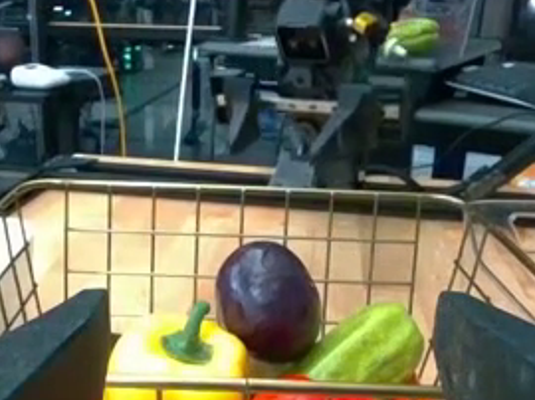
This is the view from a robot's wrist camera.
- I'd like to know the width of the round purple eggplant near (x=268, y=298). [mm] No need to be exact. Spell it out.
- fifty-six millimetres
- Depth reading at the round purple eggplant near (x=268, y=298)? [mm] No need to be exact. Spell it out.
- three hundred thirty-nine millimetres
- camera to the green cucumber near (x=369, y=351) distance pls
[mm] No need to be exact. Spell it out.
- three hundred fifty-seven millimetres
